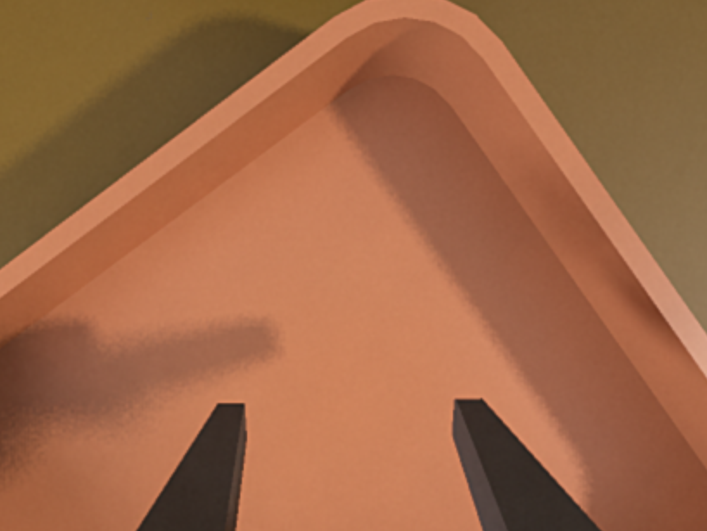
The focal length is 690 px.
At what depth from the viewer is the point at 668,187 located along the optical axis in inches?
9.83

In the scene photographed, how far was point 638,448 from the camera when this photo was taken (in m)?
0.248

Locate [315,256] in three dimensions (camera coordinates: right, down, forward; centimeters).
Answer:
(-1.4, -0.3, 24.7)

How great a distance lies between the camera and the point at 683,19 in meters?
0.249

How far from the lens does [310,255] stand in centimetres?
24.7

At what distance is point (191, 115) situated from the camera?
9.80 inches

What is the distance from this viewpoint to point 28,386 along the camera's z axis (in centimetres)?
24.8

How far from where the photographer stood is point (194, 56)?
0.249 metres

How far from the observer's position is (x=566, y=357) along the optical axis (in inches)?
9.75
